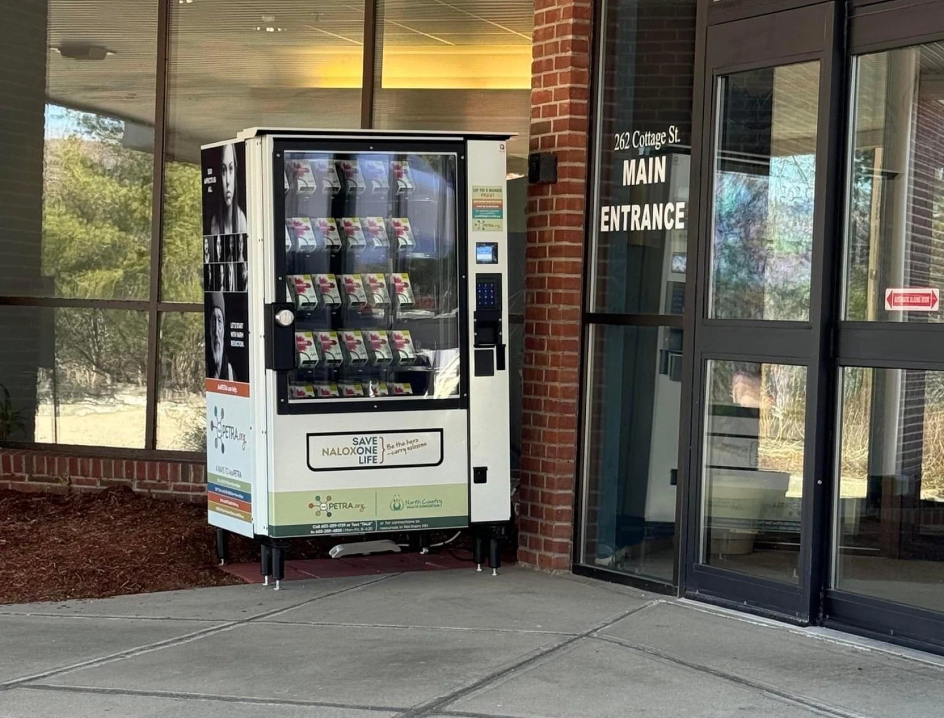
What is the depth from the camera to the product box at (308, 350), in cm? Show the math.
Opposite edges: (305, 331), (309, 368)
Physical span across the line of sight ≈ 19.2 cm
Span in pixels = √((309 − 305)² + (368 − 331)²) = 37 px
Focal length ≈ 1270 px
Distance = focal length × physical span ÷ span in pixels = 1270 × 19.2 ÷ 37 = 659.0 cm
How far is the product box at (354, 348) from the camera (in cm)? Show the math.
Opposite edges: (350, 330), (360, 365)
Physical span across the line of sight ≈ 19.7 cm
Span in pixels = √((360 − 350)² + (365 − 330)²) = 36 px
Distance = focal length × physical span ÷ span in pixels = 1270 × 19.7 ÷ 36 = 695.0 cm
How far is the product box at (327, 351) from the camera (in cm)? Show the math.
Opposite edges: (325, 331), (335, 366)
Physical span across the line of sight ≈ 19.4 cm
Span in pixels = √((335 − 325)² + (366 − 331)²) = 36 px
Distance = focal length × physical span ÷ span in pixels = 1270 × 19.4 ÷ 36 = 684.4 cm
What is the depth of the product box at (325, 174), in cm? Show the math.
Opposite edges: (321, 158), (330, 193)
Physical span across the line of sight ≈ 18.6 cm
Span in pixels = √((330 − 321)² + (193 − 158)²) = 36 px
Distance = focal length × physical span ÷ span in pixels = 1270 × 18.6 ÷ 36 = 656.2 cm
